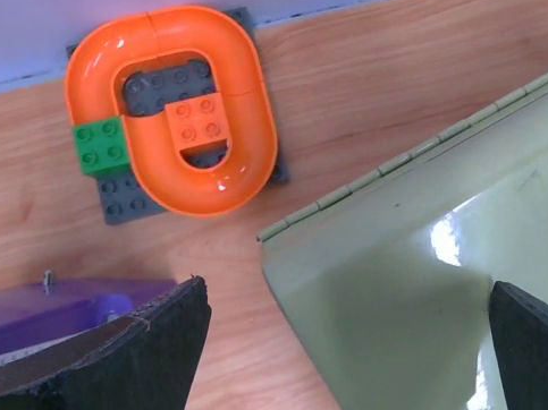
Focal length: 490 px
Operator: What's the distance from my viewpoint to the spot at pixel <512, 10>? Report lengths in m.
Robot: 0.35m
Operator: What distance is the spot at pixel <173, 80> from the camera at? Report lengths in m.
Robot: 0.35m
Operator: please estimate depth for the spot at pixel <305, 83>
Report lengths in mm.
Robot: 359mm
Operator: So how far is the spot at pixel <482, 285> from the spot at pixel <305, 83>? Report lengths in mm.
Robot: 249mm
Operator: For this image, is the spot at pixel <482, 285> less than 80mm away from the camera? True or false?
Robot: false
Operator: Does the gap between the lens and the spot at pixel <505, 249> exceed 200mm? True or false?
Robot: false
